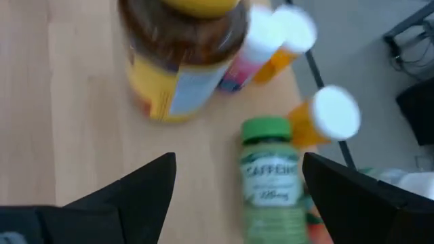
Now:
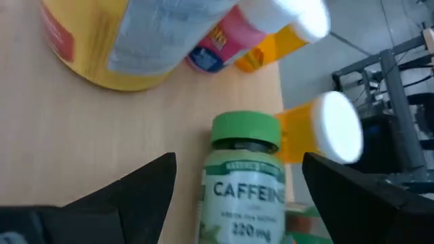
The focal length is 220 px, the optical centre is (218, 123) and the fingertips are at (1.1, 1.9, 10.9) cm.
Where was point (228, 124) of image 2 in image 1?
[250, 128]
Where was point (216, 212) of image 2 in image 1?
[249, 187]
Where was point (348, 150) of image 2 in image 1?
[346, 130]
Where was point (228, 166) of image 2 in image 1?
[254, 156]
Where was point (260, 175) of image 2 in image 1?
[276, 158]
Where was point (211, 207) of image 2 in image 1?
[247, 184]
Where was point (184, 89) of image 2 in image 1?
[218, 109]
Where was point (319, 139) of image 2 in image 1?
[317, 127]
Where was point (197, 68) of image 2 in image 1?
[224, 92]
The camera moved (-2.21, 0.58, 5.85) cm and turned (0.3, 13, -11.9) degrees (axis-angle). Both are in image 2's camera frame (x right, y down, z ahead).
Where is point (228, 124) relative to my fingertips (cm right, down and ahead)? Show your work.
Match in image 1: (250, 128)
Lens distortion: small
Without the rotation = (250, 128) rotated by (-0.3, -13, 11.9) degrees = (198, 130)
Shift in x = 198 − 228 = -30 px
Pixels from centre = 198 − 218 = -20 px
Depth = (focal length × move right − pixels from centre × move ahead) ÷ shift = (220 × (-2.21) − (-20) × 5.85) ÷ (-30) = (-486.2 − (-117)) ÷ (-30) = -369.2 ÷ (-30) = 12.3 cm
Right of the camera = (x − centre x) × depth ÷ focal length = (228 − 218) × 12.3 ÷ 220 = 0.6 cm
Down from the camera = (y − centre y) × depth ÷ focal length = (124 − 123) × 12.3 ÷ 220 = 0.1 cm
Offset = (right, down, depth) − fingertips = (0.6, 0.1, 12.3) − (1.1, 1.9, 10.9) = (-0.5, -1.8, 1.4) cm
Is that point where the fingertips would close? no
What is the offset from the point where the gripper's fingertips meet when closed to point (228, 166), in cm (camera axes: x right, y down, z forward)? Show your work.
Match in image 1: (254, 156)
Lens distortion: small
Without the rotation = (254, 156) rotated by (-0.3, -13, 11.9) degrees = (196, 158)
Shift in x = 196 − 228 = -32 px
Pixels from centre = 196 − 218 = -22 px
Depth = (focal length × move right − pixels from centre × move ahead) ÷ shift = (220 × (-2.21) − (-22) × 5.85) ÷ (-32) = (-486.2 − (-128.7)) ÷ (-32) = -357.5 ÷ (-32) = 11.2 cm
Right of the camera = (x − centre x) × depth ÷ focal length = (228 − 218) × 11.2 ÷ 220 = 0.5 cm
Down from the camera = (y − centre y) × depth ÷ focal length = (166 − 123) × 11.2 ÷ 220 = 2.2 cm
Offset = (right, down, depth) − fingertips = (0.5, 2.2, 11.2) − (1.1, 1.9, 10.9) = (-0.6, 0.3, 0.3) cm
Is that point where the fingertips would close? yes
